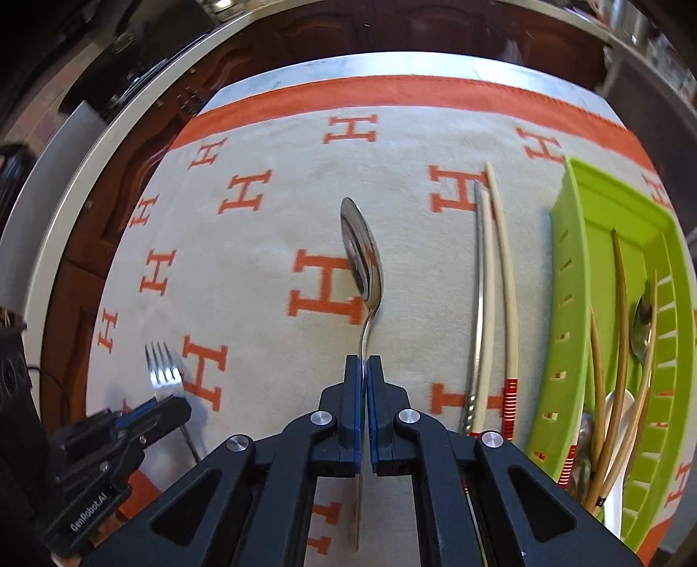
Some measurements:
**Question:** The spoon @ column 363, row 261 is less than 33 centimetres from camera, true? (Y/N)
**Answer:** Y

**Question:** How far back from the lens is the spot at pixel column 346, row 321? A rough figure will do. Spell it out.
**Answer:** Fifteen centimetres

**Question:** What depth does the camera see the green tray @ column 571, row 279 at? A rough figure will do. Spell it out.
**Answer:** Eleven centimetres

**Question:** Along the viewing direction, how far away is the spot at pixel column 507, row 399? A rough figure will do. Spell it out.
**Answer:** Twelve centimetres

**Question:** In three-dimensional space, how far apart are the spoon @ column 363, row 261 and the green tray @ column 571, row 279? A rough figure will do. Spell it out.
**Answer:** Eleven centimetres

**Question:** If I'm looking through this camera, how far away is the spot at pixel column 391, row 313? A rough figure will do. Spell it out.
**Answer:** Fifteen centimetres

